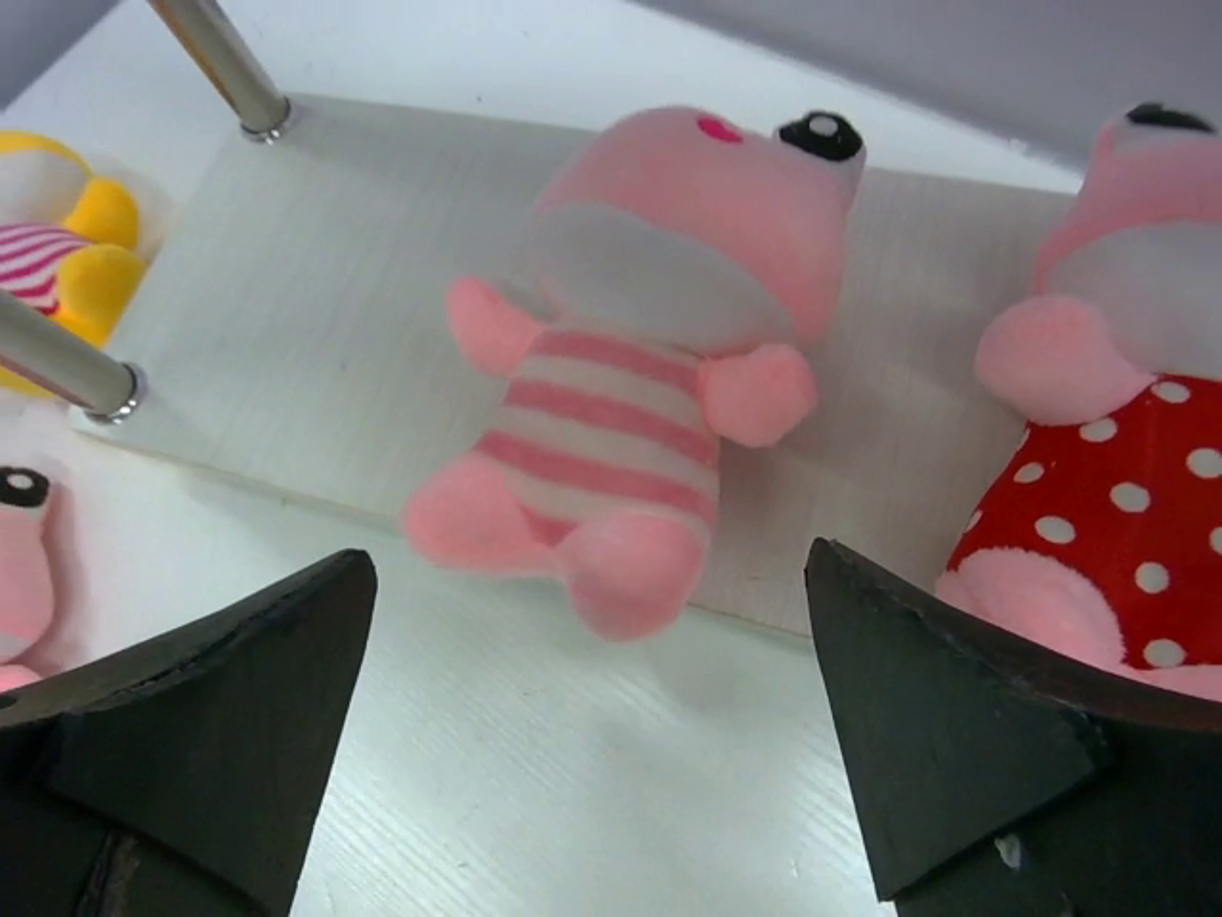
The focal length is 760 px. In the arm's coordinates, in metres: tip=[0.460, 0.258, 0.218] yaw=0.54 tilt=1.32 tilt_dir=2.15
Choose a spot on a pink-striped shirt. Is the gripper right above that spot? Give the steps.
Pink-striped shirt: at (600, 428)
Going straight down, the gripper lands at: (633, 637)
Error right in the picture ≈ -0.005 m
Error up in the picture ≈ 0.056 m
Picture right, in the arm's axes = (cos(yaw), sin(yaw)) = (cos(0.54), sin(0.54)) = (0.858, 0.514)
Picture up, in the arm's axes = (-sin(yaw), cos(yaw)) = (-0.514, 0.858)
Move = error right × picture right + error up × picture up = -0.005 × (0.858, 0.514) + 0.056 × (-0.514, 0.858) = (-0.033, 0.045) m
Goal = tip + move = (0.460, 0.258) + (-0.033, 0.045) = (0.427, 0.303) m
Length of the move = √((-0.033)² + 0.045²) = 0.056 m
Lined up (within 0.02 m)? 0.056 ≥ 0.02, so no
